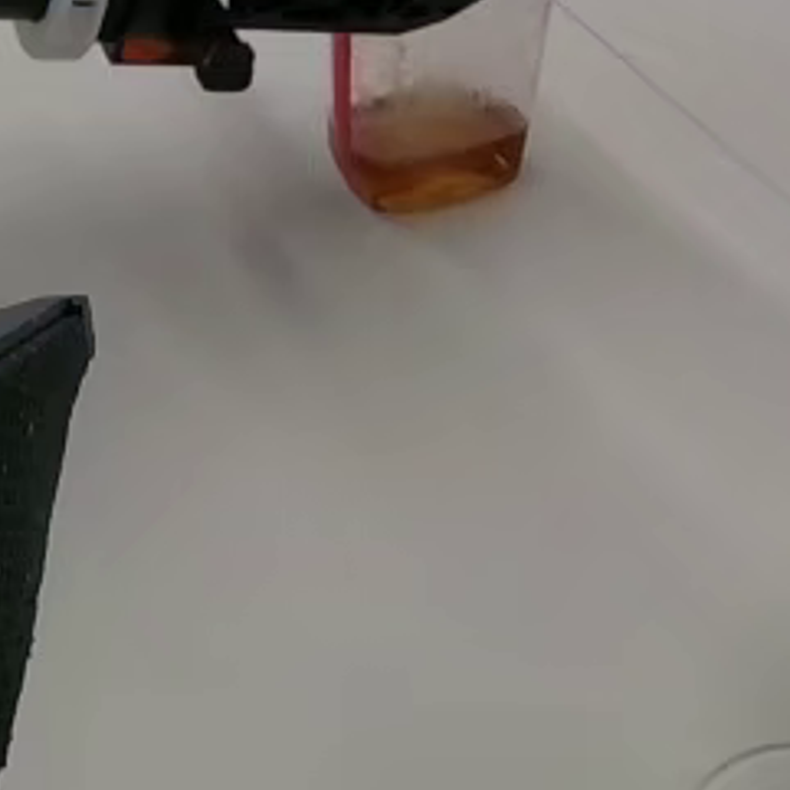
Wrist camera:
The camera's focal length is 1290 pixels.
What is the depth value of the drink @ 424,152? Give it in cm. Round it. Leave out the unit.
38
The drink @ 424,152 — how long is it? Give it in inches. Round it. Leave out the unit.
2
